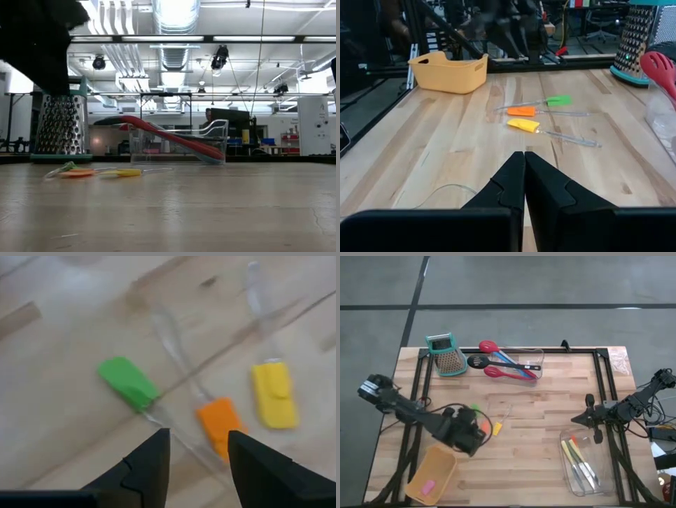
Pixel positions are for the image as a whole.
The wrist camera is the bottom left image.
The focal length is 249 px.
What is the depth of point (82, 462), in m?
0.24
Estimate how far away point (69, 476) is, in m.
0.23
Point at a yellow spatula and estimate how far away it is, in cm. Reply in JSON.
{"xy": [275, 394], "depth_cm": 24.9}
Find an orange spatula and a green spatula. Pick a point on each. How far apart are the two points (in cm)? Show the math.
Orange spatula: at (220, 426), depth ≈ 24.2 cm
Green spatula: at (128, 383), depth ≈ 25.5 cm
Offset across the image ≈ 10.2 cm
Depth offset = 25.5 - 24.2 = 1.3 cm
Straight-line distance = √(offset across the image² + depth offset²) = √(10.2² + 1.3²) = 10.3 cm
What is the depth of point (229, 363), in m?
0.26
